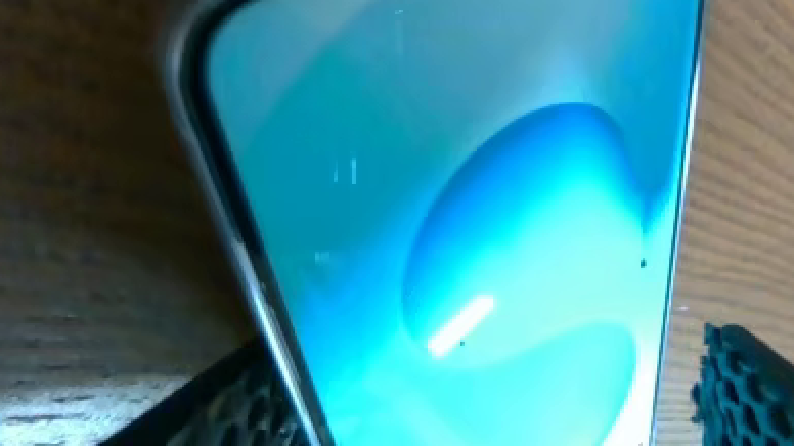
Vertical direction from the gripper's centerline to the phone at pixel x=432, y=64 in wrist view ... up
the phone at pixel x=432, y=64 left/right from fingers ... left: 0.6 cm
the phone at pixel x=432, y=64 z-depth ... 6.8 cm
